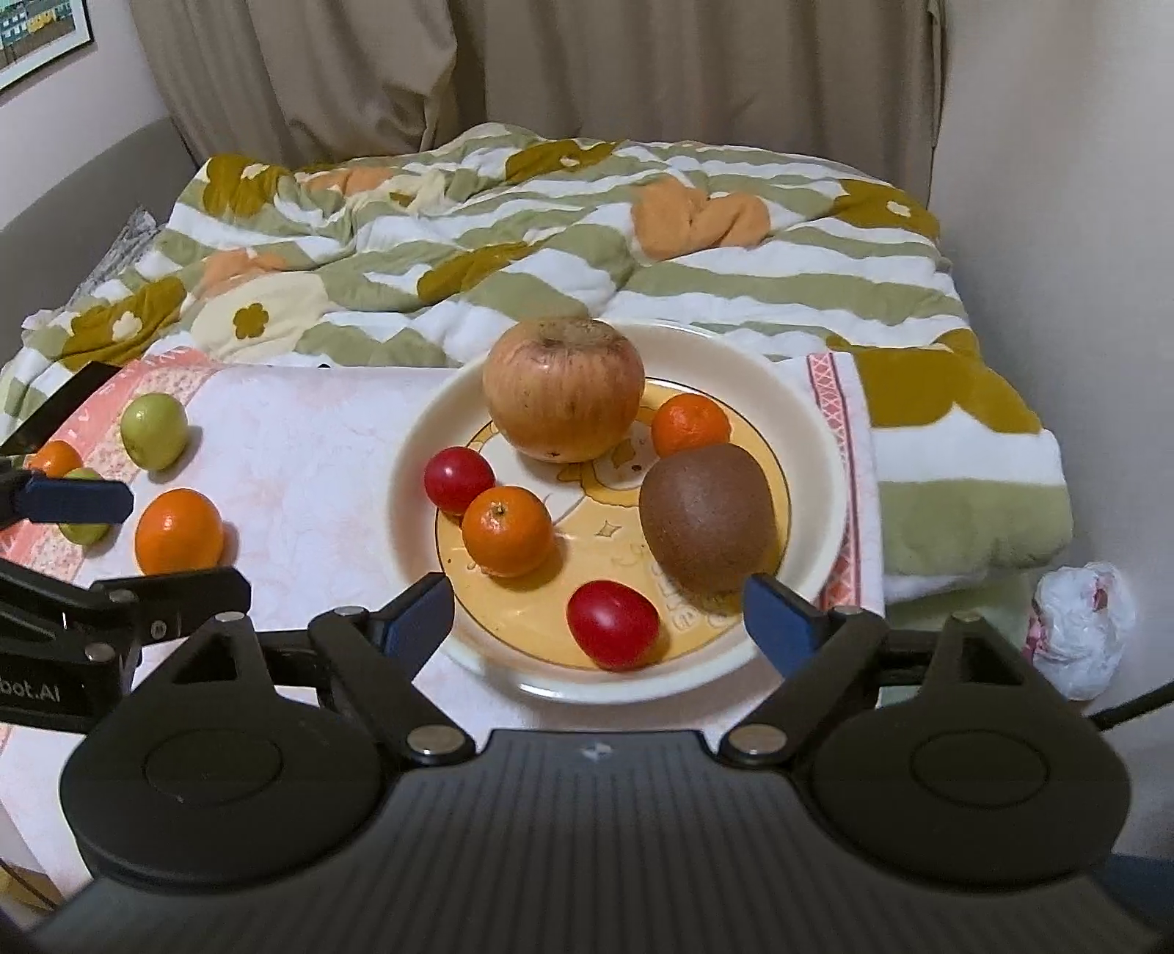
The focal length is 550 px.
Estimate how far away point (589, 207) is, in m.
0.85
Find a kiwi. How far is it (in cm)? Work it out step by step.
Position in the image: (706, 511)
Opposite edges: (694, 449), (722, 592)
Size in the image = √((722 − 694)² + (592 − 449)²) = 146 px
Real size ≈ 5.7 cm
Distance = focal length × real size / size in the image = 550 × 5.7 / 146 = 21.5 cm
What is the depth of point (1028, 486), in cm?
33.3
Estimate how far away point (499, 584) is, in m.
0.23
